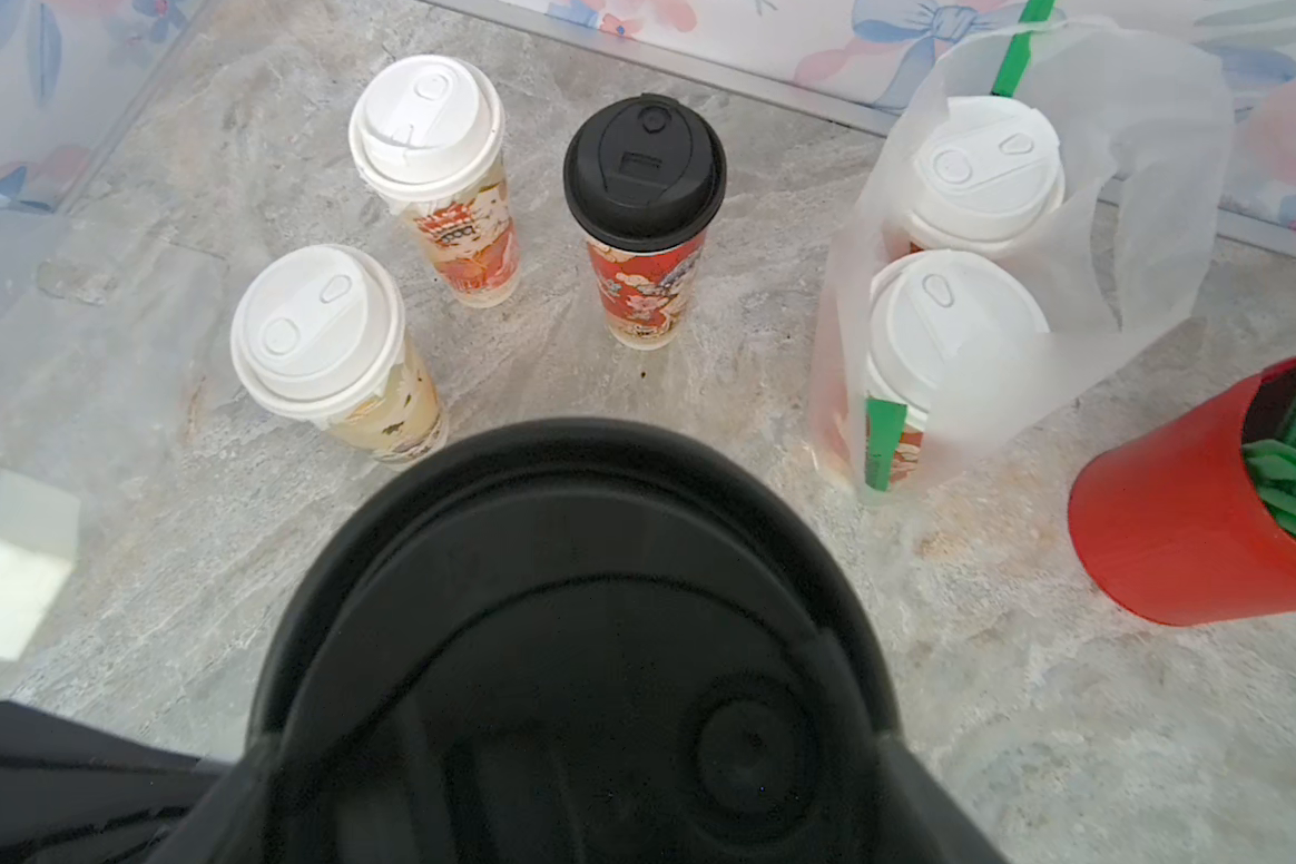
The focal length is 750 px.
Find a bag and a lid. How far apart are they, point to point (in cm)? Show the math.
Bag: at (1135, 102), depth ≈ 31.5 cm
Lid: at (645, 172), depth ≈ 39.7 cm
Gap in the image plane ≈ 20.2 cm
Depth gap = 39.7 - 31.5 = 8.2 cm
Distance = √(gap in the image plane² + depth gap²) = √(20.2² + 8.2²) = 21.8 cm
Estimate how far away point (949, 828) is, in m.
0.075
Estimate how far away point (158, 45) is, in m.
0.758
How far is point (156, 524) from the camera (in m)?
0.532
